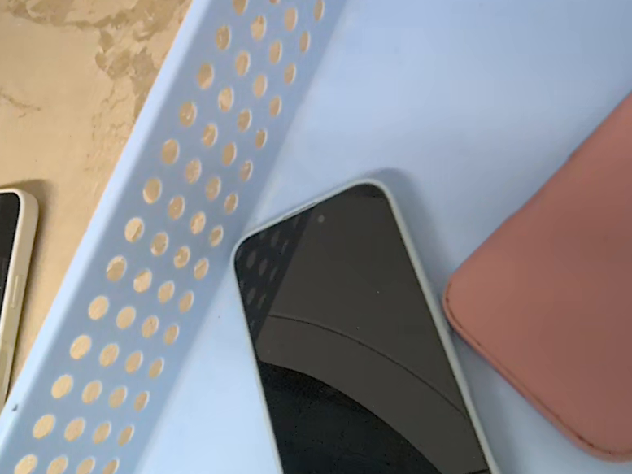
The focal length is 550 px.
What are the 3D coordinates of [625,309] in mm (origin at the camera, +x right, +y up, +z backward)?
(94, -22, -194)

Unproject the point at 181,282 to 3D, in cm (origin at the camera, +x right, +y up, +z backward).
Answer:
(-5.8, -1.8, -22.6)

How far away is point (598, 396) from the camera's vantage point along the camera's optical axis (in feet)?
0.616

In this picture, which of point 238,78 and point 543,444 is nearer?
point 543,444

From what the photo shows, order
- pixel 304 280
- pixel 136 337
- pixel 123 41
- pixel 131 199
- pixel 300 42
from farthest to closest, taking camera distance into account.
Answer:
pixel 123 41 > pixel 300 42 > pixel 304 280 > pixel 136 337 > pixel 131 199

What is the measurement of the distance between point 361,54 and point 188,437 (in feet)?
0.590

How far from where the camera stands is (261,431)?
22.6 centimetres

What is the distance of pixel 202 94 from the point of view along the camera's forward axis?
8.13 inches

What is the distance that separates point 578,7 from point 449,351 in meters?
0.134

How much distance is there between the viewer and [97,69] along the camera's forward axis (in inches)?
13.10

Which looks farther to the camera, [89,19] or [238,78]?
[89,19]

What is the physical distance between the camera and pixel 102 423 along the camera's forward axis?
0.677 feet

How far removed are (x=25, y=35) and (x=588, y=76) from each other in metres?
0.344

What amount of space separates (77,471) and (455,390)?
0.481 feet

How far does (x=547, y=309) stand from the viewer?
200 mm

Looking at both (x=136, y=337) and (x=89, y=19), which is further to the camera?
(x=89, y=19)

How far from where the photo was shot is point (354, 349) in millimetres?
215

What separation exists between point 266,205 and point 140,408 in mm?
103

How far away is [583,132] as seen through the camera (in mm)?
225

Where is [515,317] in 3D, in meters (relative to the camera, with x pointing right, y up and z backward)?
(0.065, -0.026, -0.202)

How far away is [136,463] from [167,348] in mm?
53

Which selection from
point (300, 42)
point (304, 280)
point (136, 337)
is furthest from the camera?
point (300, 42)

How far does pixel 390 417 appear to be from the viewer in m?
0.204
